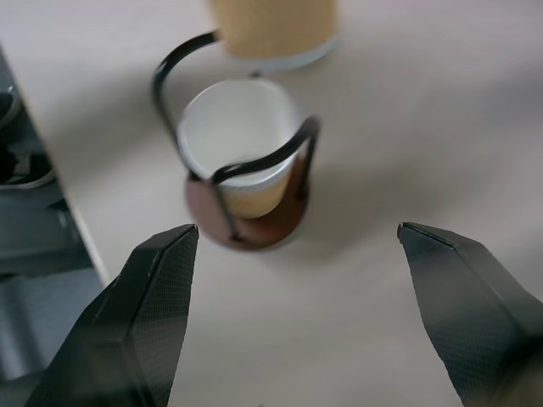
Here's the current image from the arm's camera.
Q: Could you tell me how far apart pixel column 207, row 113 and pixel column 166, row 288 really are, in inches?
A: 5.8 in
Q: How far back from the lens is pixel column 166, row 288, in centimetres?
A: 7.4 cm
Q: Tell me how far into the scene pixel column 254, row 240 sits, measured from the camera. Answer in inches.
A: 10.5 in
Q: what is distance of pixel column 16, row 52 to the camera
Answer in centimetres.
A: 34.9 cm
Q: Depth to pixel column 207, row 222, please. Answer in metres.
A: 0.273 m
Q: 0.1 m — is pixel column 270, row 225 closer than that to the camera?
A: no
